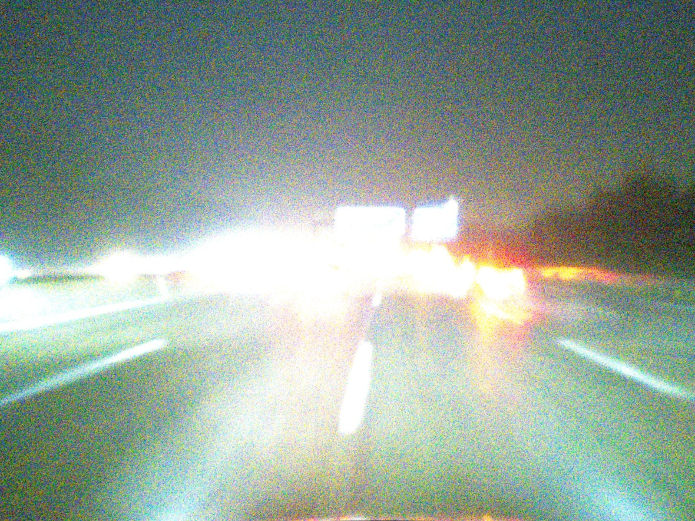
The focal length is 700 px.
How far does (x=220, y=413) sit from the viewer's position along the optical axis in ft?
22.8

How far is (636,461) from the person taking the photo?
212 inches

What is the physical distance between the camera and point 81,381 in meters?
8.68

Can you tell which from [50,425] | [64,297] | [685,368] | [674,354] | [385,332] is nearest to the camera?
[50,425]

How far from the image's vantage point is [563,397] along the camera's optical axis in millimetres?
7769

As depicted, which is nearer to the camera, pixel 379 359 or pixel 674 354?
pixel 379 359

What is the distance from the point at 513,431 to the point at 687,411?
2026 millimetres

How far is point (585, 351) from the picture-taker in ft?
39.0

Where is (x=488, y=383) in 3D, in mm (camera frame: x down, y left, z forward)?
(1435, -1731, 8555)

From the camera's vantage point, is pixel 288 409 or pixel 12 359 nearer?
pixel 288 409

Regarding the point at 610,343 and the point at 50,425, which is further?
the point at 610,343

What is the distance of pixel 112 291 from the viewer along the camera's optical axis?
23.6m

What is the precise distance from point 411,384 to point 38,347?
6745mm

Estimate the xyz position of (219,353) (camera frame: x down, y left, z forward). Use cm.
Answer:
(139, 202, 1119)

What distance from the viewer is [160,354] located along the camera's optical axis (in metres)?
10.8

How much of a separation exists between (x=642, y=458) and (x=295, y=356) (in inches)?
252

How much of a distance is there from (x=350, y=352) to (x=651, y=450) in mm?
6292

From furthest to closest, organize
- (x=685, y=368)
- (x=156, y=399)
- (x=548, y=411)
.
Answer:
(x=685, y=368), (x=156, y=399), (x=548, y=411)

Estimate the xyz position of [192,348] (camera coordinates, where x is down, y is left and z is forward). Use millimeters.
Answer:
(1387, 2569, 11757)

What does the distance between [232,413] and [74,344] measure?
647cm

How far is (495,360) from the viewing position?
426 inches

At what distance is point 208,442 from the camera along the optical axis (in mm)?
5879

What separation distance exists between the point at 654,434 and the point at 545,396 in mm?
1740
